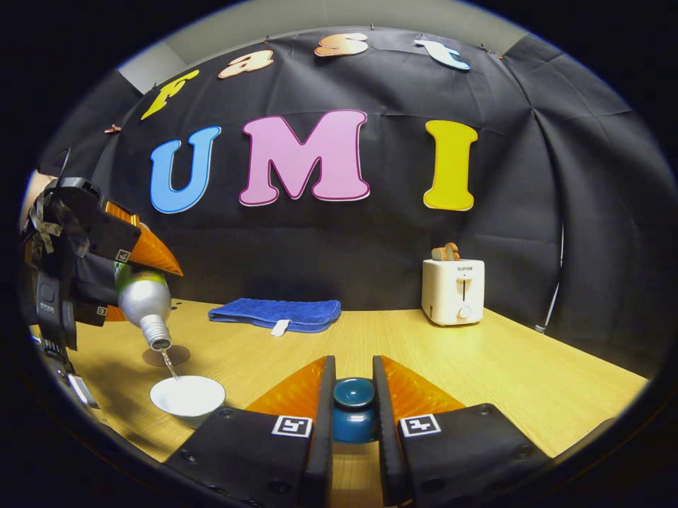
1. Estimate the extra distance from the camera to the surface at <183, 254> compared with the surface at <480, 270>. (Unit: inches) A rough figure will do. Leave out the unit.
9
2. In terms of depth, which comes first from the camera: the surface at <434, 335> or the surface at <186, 251>?
surface at <434, 335>
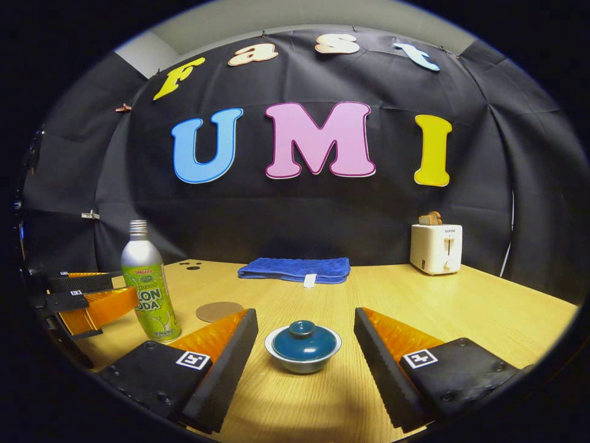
3. Estimate the extra distance from the camera to the surface at <243, 169> compared with the surface at <285, 311>. (Unit: inches) A rough figure will do. Leave out the unit.
13
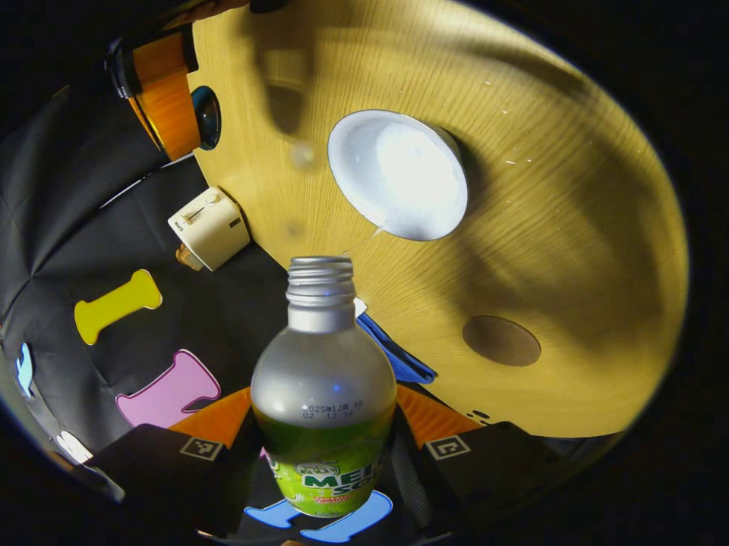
4. Estimate the extra distance from the camera to the surface at <503, 226> compared with the surface at <333, 318>. (Unit: inches) A rough figure will do. Leave out the unit.
2
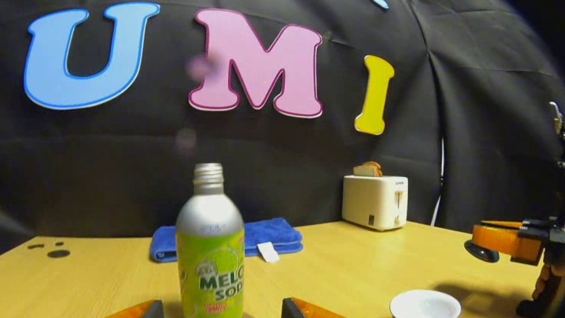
5. Estimate the extra distance from the camera to the surface at <108, 229> compared with the surface at <281, 306>. (Unit: inches) A rough figure will do. Leave out the unit.
7
